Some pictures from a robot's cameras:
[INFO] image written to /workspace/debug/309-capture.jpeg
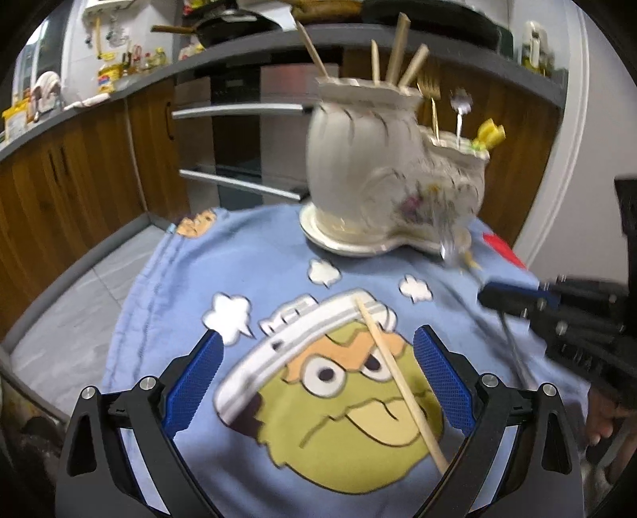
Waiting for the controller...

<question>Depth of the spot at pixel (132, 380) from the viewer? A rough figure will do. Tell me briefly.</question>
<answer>The depth of the spot at pixel (132, 380) is 4 inches.</answer>
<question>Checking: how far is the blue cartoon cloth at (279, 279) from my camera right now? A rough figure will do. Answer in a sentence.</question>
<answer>The blue cartoon cloth at (279, 279) sits 8 inches from the camera.</answer>
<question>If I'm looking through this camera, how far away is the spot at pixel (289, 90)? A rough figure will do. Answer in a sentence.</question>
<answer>The camera sees the spot at pixel (289, 90) at a depth of 17 inches.</answer>
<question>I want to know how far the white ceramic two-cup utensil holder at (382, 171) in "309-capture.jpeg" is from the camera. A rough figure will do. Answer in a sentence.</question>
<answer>The white ceramic two-cup utensil holder at (382, 171) in "309-capture.jpeg" is at a depth of 6 inches.</answer>
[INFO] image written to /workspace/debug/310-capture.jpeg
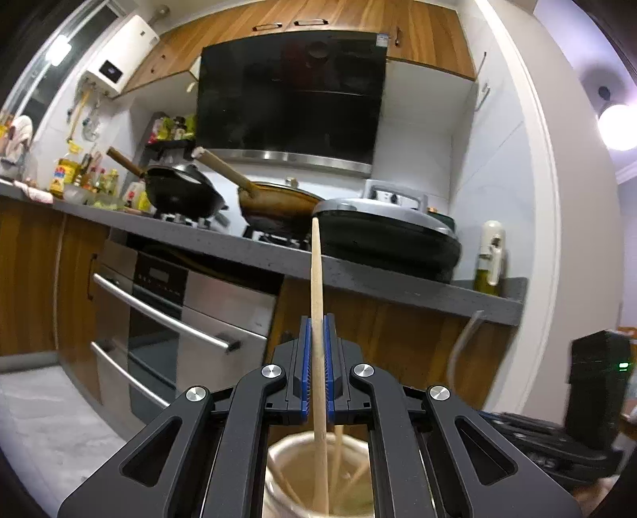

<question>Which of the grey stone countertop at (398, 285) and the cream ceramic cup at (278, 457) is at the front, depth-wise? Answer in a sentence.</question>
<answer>Between the grey stone countertop at (398, 285) and the cream ceramic cup at (278, 457), the one closer to the camera is the cream ceramic cup.</answer>
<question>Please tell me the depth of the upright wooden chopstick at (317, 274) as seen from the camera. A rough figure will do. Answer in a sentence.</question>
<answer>The range from the camera to the upright wooden chopstick at (317, 274) is 6 inches.</answer>
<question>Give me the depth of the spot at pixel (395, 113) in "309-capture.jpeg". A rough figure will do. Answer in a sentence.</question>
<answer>The range from the camera to the spot at pixel (395, 113) in "309-capture.jpeg" is 5 inches.</answer>
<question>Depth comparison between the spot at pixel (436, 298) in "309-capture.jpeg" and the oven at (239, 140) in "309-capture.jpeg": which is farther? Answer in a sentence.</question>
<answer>Comparing the oven at (239, 140) in "309-capture.jpeg" and the spot at pixel (436, 298) in "309-capture.jpeg", the more distant object is the oven at (239, 140) in "309-capture.jpeg".</answer>
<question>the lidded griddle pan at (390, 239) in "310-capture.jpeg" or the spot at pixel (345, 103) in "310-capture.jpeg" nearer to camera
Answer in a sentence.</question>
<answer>Looking at the lidded griddle pan at (390, 239) in "310-capture.jpeg" and the spot at pixel (345, 103) in "310-capture.jpeg", what sits nearer the lens is the lidded griddle pan at (390, 239) in "310-capture.jpeg".</answer>
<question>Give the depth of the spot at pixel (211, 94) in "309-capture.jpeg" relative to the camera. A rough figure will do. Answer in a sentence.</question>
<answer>The spot at pixel (211, 94) in "309-capture.jpeg" is at a depth of 20 inches.</answer>
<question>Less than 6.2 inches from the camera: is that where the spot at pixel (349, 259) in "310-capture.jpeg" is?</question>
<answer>No.</answer>
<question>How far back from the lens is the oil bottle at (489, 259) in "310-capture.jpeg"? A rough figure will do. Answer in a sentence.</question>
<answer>The oil bottle at (489, 259) in "310-capture.jpeg" appears at a camera distance of 15 inches.</answer>
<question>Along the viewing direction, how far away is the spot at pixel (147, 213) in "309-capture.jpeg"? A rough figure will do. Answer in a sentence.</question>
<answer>From the lens, the spot at pixel (147, 213) in "309-capture.jpeg" is about 43 inches away.</answer>
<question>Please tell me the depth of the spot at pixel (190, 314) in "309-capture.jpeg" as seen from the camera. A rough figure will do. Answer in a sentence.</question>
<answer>In camera coordinates, the spot at pixel (190, 314) in "309-capture.jpeg" has a depth of 6 inches.</answer>
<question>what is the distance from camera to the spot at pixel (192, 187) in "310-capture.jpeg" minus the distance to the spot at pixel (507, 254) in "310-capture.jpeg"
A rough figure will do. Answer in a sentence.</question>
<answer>Taking the spot at pixel (507, 254) in "310-capture.jpeg" as the reference, the spot at pixel (192, 187) in "310-capture.jpeg" is farther away by 14 inches.</answer>
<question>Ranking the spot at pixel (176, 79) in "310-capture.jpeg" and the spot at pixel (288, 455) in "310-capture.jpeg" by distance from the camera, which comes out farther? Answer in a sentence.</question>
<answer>Comparing the spot at pixel (176, 79) in "310-capture.jpeg" with the spot at pixel (288, 455) in "310-capture.jpeg", the object at greater depth is the spot at pixel (176, 79) in "310-capture.jpeg".</answer>
